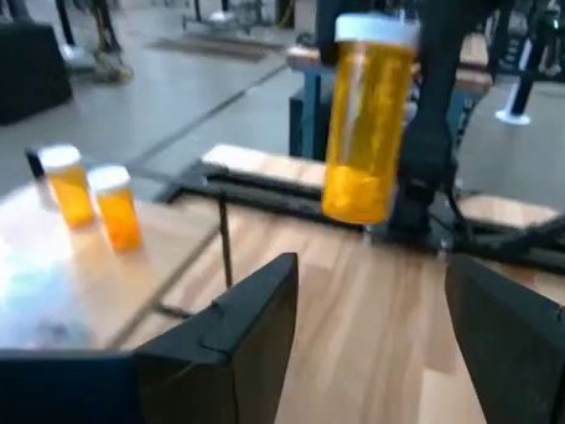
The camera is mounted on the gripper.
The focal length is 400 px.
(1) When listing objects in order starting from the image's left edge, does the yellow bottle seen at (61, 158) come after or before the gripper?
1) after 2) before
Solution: 2) before
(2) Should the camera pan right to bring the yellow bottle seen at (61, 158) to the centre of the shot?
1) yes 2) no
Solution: 2) no
